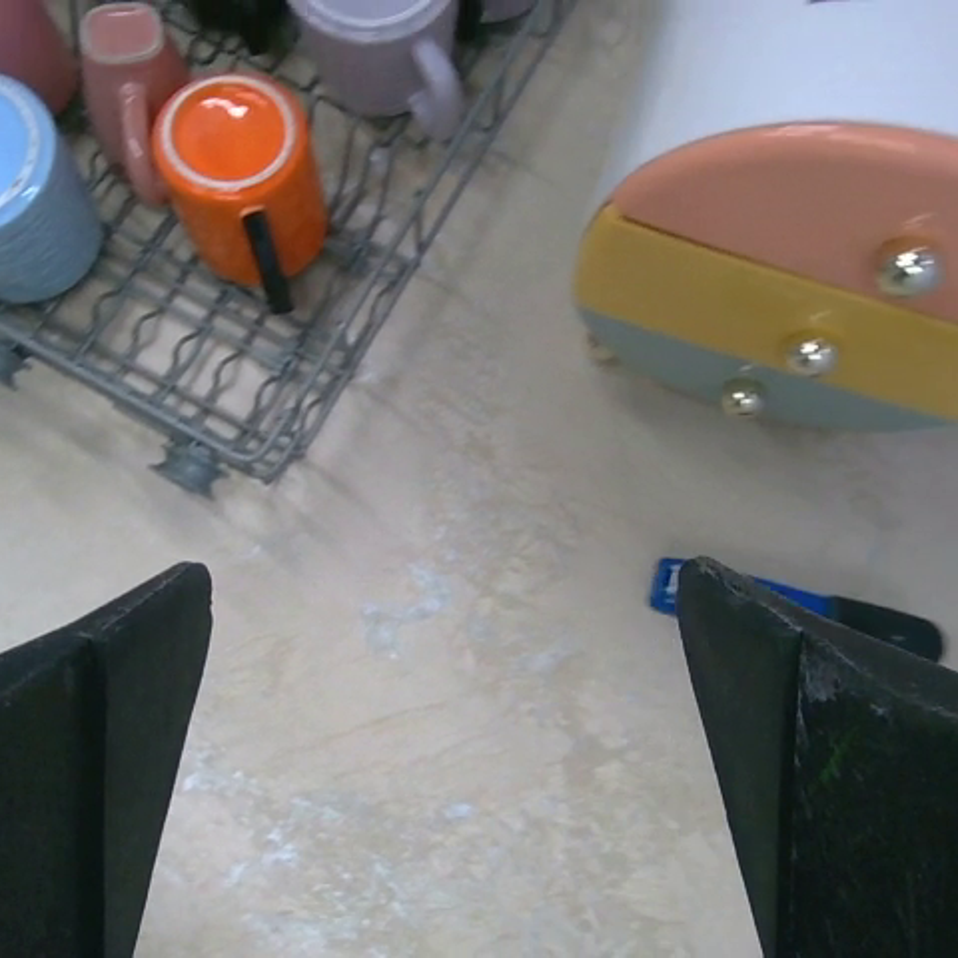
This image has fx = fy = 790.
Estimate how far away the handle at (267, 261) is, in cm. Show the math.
Real span: about 6.0 cm
Edges: (250, 209), (284, 312)
Span in pixels = sqrt((284 - 250)^2 + (312 - 209)^2) = 108 px
Distance from the camera = focal length * real span / span in pixels = 790 * 6.0 / 108 = 43.9 cm
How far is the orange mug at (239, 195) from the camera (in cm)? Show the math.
Real span: about 7.8 cm
Edges: (176, 209), (317, 180)
Span in pixels = sqrt((317 - 176)^2 + (209 - 180)^2) = 144 px
Distance from the camera = focal length * real span / span in pixels = 790 * 7.8 / 144 = 42.8 cm
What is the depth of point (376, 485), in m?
0.47
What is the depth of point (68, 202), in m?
0.43
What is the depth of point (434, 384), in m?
0.49
